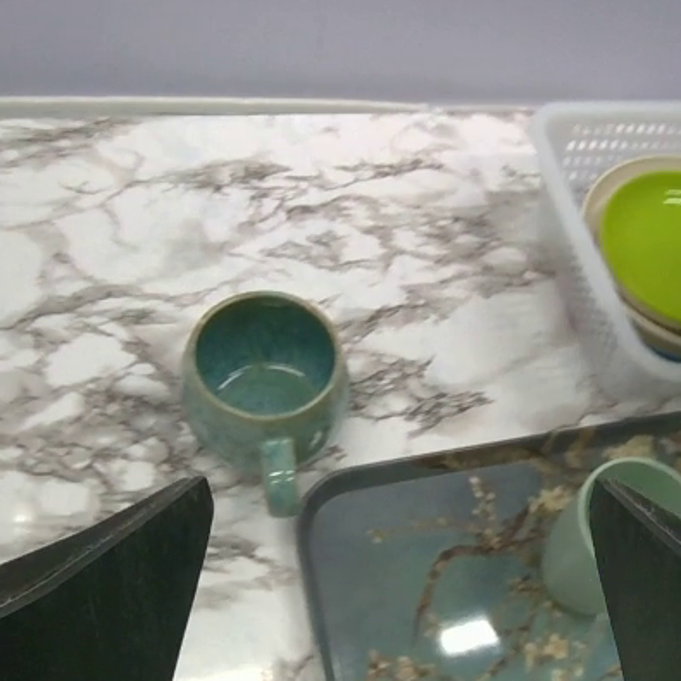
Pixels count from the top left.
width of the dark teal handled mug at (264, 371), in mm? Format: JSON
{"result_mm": 101}

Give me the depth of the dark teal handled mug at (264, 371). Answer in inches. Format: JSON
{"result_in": 19.0}

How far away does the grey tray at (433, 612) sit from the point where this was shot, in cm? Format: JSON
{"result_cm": 42.9}

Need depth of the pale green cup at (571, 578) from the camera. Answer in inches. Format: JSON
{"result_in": 15.5}

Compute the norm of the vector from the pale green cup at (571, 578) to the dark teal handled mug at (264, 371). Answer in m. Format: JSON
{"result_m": 0.253}

